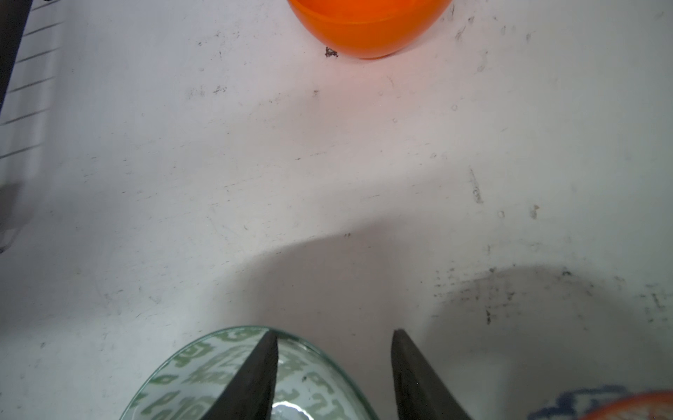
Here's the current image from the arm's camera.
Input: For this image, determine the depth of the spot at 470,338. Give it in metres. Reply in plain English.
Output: The spot at 470,338 sits 0.128 metres from the camera.
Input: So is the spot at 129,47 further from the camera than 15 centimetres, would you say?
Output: yes
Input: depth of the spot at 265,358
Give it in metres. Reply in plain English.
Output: In this image, the depth of the spot at 265,358 is roughly 0.079 metres.
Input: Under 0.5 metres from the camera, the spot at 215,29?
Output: yes
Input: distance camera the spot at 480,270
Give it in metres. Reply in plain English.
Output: The spot at 480,270 sits 0.134 metres from the camera.
